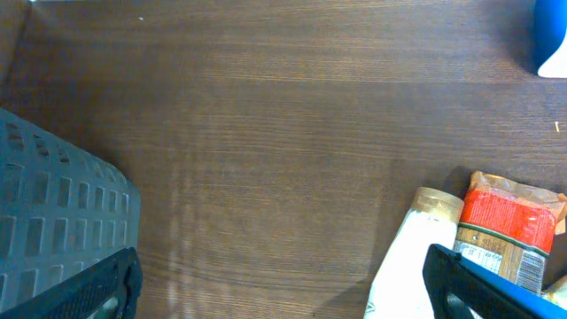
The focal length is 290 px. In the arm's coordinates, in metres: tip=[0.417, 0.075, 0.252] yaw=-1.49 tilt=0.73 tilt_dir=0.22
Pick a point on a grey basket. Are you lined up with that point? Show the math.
Grey basket: at (69, 198)
Where the gripper would land if it went straight down: (310, 245)
Offset right in the image: about -0.200 m
Offset up in the image: about 0.039 m
Image right, in the arm's axes = (cos(yaw), sin(yaw)) = (cos(-1.49), sin(-1.49)) = (0.081, -0.997)
Image up, in the arm's axes = (-sin(yaw), cos(yaw)) = (0.997, 0.081)
Move = offset right * image right + offset up * image up = -0.200 * (0.081, -0.997) + 0.039 * (0.997, 0.081) = (0.023, 0.203) m
Target = tip + move = (0.417, 0.075) + (0.023, 0.203) = (0.440, 0.278) m
Length of the move = sqrt(0.023^2 + 0.203^2) = 0.204 m
Lined up (within 0.02 m)? 0.204 >= 0.02, so no
